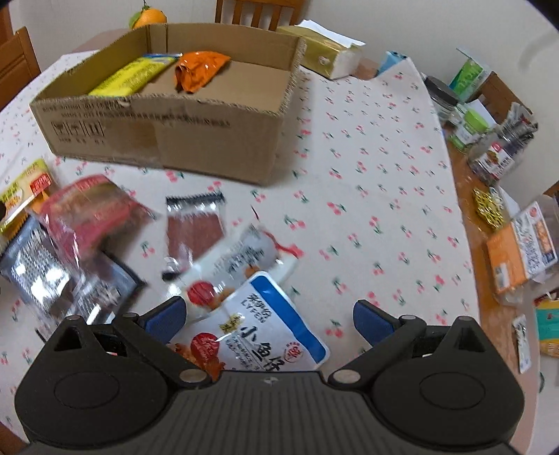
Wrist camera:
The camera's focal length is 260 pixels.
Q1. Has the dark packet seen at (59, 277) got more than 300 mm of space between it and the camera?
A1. No

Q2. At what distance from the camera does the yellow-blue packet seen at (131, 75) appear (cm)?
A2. 24.3 cm

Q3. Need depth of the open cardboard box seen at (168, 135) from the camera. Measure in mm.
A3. 182 mm

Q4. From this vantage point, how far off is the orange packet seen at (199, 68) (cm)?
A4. 27.1 cm

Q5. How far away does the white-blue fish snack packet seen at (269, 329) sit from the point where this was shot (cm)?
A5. 15.4 cm

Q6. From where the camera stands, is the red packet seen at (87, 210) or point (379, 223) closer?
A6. The red packet seen at (87, 210)

